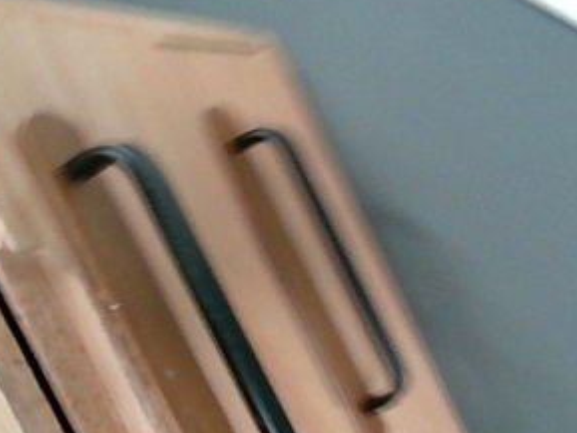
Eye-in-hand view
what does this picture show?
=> A tilted, blurry close-up of light wooden furniture with two black bar handles, next to a plain grey surface.
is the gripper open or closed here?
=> Can't tell, no gripper in view
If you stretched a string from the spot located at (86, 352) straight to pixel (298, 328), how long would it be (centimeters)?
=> Estimated: 14.5 centimetres.
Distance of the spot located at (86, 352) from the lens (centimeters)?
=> Its depth is about 23.8 centimetres.
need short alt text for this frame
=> Blurry close-up of two black bar handles on light wood against a grey background.
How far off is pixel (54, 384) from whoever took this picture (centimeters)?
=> Roughly 22.6 centimetres from the viewpoint.
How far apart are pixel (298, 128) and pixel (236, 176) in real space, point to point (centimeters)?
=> Approximately 13.9 centimetres.
